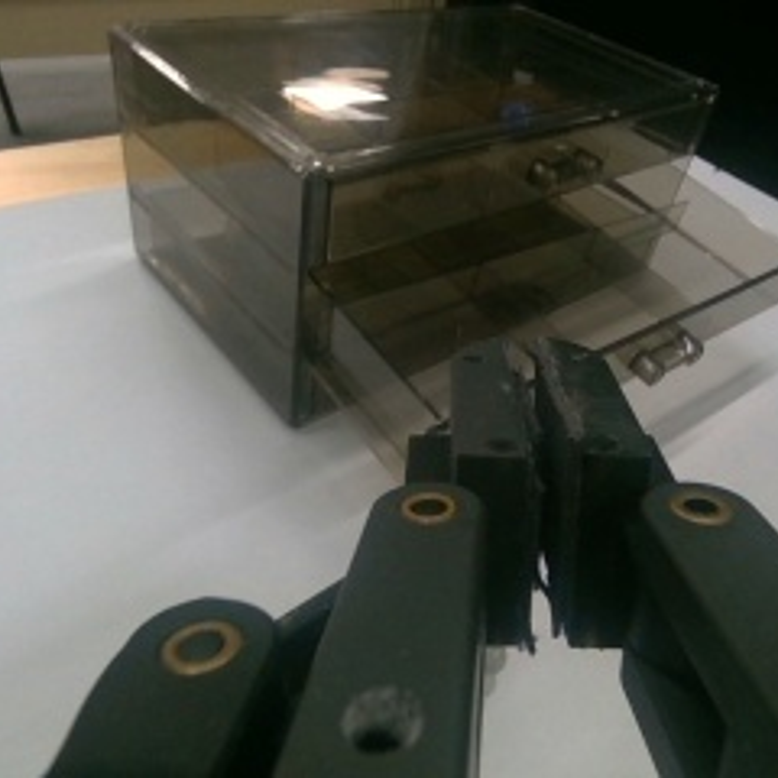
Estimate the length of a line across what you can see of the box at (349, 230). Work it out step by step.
Actual size ≈ 27.8 cm
Endpoints: (138, 245), (726, 204)
Apparent size = √((726 - 138)² + (245 - 204)²) = 589 px
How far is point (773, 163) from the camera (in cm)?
103.5
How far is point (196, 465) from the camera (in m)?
0.248
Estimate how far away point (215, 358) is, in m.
0.289
